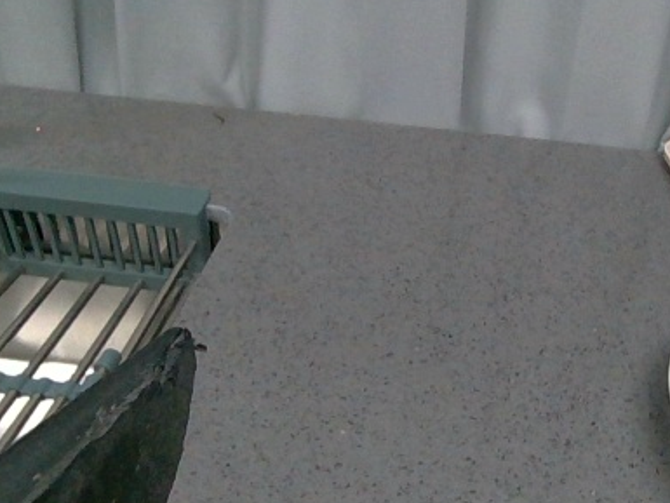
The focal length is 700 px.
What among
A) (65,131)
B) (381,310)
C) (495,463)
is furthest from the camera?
(65,131)

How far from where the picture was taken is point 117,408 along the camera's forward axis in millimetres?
83

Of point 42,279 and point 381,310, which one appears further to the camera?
point 42,279

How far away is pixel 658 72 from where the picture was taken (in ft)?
2.046

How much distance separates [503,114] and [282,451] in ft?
1.413

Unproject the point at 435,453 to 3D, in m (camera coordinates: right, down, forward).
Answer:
(0.055, 0.108, 0.371)

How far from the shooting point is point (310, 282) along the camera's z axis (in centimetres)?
49.7

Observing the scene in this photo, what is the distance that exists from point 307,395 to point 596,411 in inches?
6.61

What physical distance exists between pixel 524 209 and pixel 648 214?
0.355 feet

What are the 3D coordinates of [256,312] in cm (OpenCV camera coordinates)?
(-5.1, 4.0, 47.2)

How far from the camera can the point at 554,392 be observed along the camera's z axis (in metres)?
0.404

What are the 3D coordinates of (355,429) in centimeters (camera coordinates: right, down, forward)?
(1.2, 9.7, 38.6)

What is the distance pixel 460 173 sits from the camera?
631 mm

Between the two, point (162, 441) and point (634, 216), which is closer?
point (162, 441)

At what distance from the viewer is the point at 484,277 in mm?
499

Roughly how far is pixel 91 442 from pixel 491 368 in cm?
37.0

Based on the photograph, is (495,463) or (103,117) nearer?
(495,463)

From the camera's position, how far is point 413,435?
381 mm

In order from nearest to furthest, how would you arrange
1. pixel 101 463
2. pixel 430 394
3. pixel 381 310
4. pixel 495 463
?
pixel 101 463 → pixel 495 463 → pixel 430 394 → pixel 381 310

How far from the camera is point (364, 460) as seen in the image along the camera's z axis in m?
0.369

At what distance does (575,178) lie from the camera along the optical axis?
0.622 metres

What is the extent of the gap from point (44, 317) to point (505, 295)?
322 millimetres

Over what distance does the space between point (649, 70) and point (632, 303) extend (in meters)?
0.264
